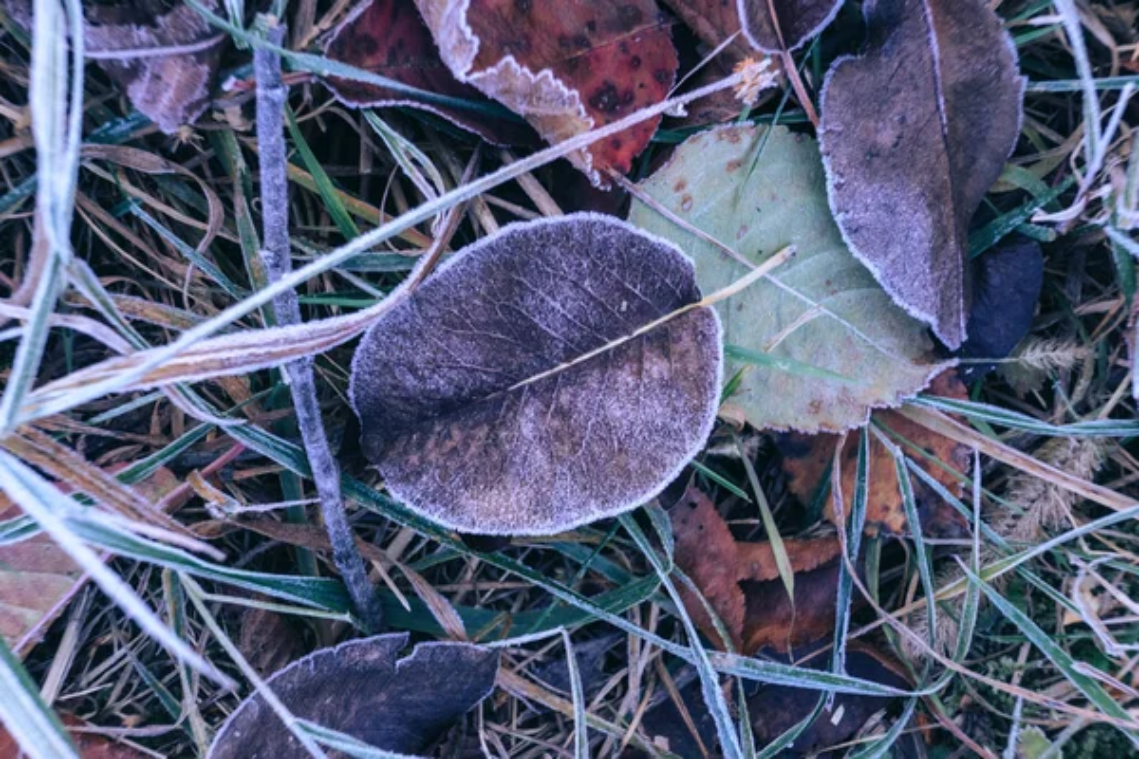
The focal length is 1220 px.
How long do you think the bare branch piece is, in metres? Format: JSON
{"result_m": 0.092}
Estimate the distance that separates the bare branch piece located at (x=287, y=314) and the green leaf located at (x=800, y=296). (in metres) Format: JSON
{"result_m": 0.087}
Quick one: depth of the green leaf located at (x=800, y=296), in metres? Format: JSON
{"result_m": 0.209}
